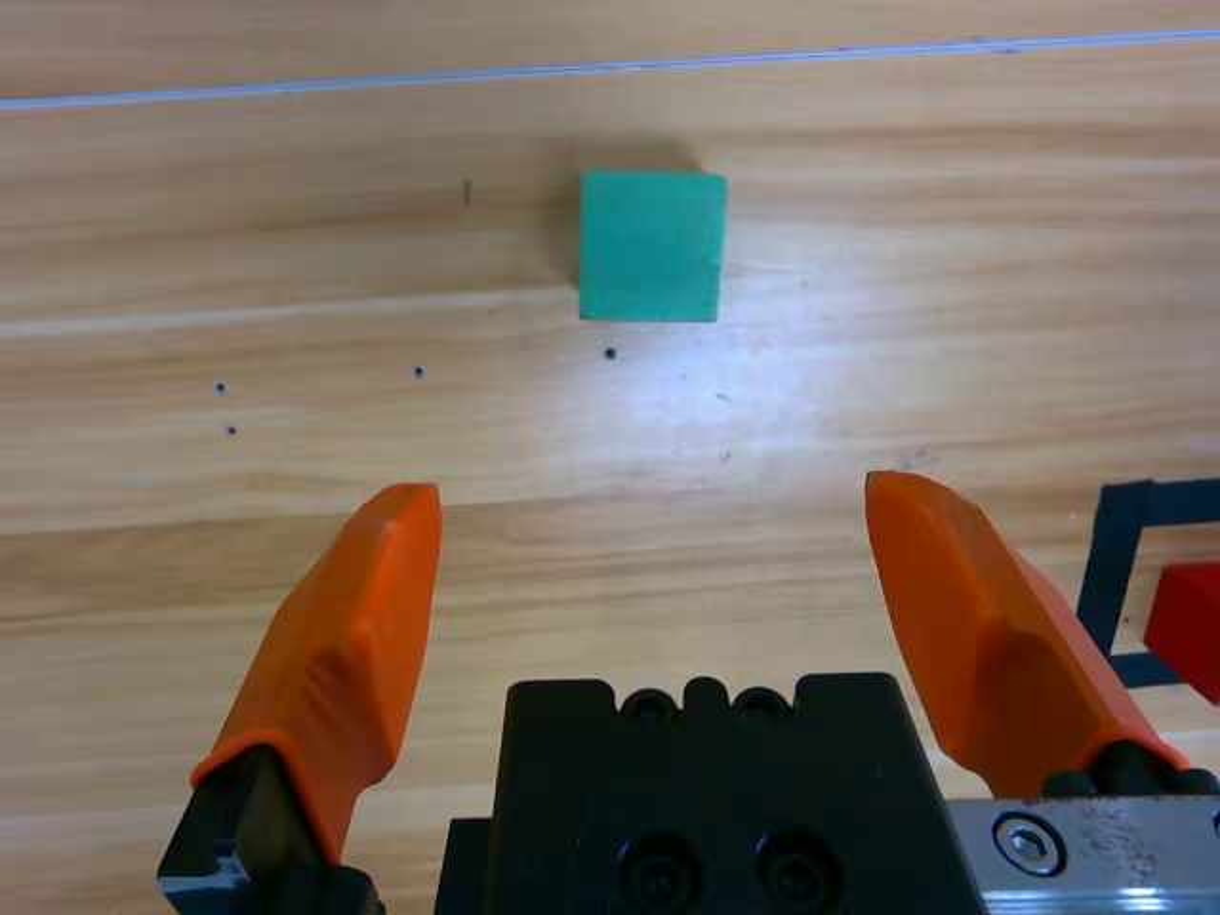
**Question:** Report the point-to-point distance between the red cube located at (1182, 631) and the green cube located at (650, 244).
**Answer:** About 27.2 cm.

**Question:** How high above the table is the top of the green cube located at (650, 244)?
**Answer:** It reaches 4.3 cm.

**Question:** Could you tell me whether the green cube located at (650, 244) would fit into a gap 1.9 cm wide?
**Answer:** No

